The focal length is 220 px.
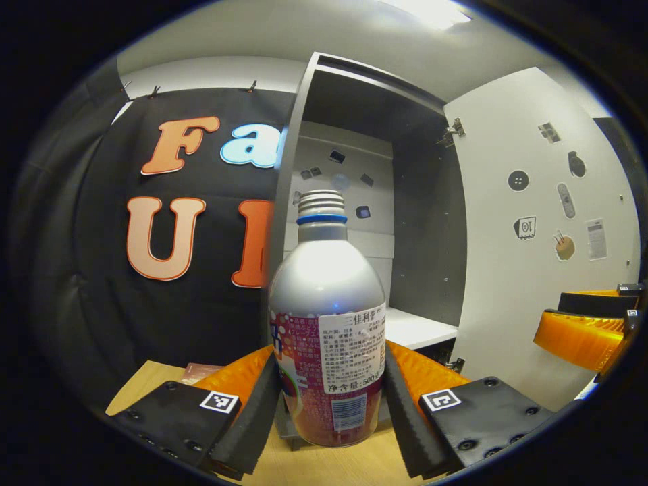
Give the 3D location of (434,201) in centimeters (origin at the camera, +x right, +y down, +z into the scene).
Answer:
(26.9, -11.6, 46.5)

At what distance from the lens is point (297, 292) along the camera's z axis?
91 mm

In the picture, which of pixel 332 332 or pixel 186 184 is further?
pixel 186 184

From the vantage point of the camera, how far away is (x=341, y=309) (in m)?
0.09

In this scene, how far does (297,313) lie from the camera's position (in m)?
0.09

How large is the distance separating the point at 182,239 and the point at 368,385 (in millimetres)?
699

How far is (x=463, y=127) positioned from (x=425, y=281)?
1.411 ft

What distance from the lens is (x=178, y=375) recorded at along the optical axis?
0.46 m

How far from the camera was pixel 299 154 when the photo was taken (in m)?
0.56

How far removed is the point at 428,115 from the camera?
1.359 ft

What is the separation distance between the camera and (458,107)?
0.34 meters

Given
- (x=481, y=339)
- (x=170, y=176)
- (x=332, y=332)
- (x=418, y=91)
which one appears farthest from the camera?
(x=170, y=176)

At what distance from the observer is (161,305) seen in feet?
1.79

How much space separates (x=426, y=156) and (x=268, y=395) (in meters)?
0.63

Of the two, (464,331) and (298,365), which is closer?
(298,365)

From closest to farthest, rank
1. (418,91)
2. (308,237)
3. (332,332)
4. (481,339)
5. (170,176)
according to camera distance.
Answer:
(332,332)
(308,237)
(481,339)
(418,91)
(170,176)

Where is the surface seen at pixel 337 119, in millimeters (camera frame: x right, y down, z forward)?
(37, -424, 545)

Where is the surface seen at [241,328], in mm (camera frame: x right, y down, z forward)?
(-272, 317, 617)

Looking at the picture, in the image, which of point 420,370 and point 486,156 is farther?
point 486,156

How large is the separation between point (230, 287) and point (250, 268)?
0.10 m

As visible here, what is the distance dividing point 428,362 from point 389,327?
0.33m

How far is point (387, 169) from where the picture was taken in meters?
0.64

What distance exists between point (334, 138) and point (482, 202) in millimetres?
481
